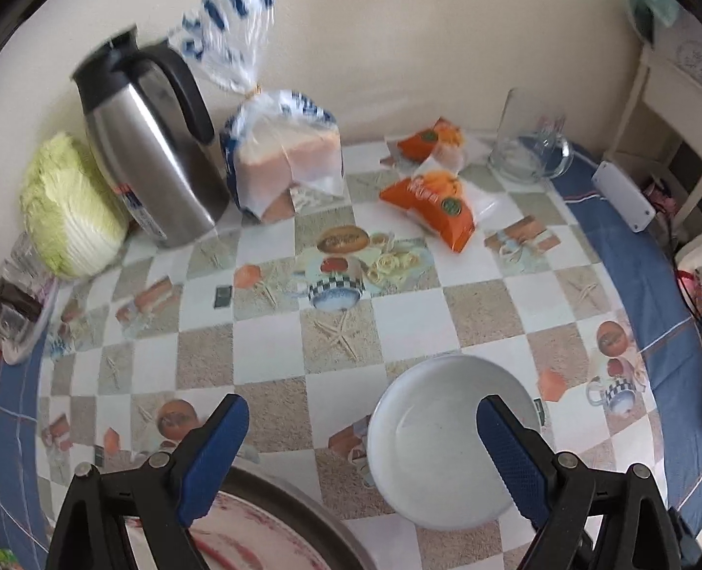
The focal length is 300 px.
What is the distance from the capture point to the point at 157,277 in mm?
313

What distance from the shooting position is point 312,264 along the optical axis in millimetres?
295

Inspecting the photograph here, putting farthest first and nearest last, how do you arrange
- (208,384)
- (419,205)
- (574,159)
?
1. (574,159)
2. (419,205)
3. (208,384)

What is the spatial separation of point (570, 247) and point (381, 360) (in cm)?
26.3

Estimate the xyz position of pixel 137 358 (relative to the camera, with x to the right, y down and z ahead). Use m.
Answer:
(-0.234, 0.073, 0.258)

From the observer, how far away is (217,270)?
0.305 meters

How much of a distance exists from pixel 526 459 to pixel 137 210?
0.389 m

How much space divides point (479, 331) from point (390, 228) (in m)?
0.140

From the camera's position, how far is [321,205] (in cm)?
33.8

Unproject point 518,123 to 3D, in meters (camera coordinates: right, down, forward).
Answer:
(0.217, -0.222, 0.311)

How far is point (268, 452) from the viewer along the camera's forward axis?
20.6cm

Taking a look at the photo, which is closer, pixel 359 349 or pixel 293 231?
pixel 359 349

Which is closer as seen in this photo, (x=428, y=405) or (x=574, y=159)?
(x=428, y=405)

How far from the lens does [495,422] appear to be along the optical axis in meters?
0.088

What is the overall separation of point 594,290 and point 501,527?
10.24 inches

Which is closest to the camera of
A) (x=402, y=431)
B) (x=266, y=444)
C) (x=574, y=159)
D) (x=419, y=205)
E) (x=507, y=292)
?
(x=402, y=431)

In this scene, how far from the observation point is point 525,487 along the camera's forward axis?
0.061 meters

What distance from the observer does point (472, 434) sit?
7.37 inches

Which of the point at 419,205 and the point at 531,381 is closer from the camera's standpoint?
the point at 531,381

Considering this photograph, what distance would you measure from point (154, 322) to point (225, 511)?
8.45 inches

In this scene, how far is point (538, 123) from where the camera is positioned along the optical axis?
30.0 cm

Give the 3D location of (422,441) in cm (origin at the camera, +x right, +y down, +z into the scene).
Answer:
(5.0, 11.0, 18.6)

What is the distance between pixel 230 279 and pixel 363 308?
0.144m
